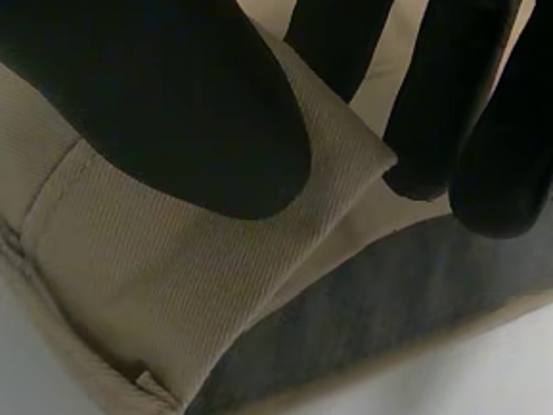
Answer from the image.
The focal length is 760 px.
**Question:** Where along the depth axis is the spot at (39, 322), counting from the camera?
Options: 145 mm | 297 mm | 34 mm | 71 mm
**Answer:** 145 mm

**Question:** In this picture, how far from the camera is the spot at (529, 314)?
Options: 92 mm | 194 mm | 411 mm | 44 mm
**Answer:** 194 mm

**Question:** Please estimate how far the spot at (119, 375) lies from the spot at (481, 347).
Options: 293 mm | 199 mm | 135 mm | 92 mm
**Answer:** 92 mm

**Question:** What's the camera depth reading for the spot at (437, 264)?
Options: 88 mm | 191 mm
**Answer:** 191 mm

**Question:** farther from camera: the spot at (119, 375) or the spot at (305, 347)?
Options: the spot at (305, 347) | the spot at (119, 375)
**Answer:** the spot at (305, 347)

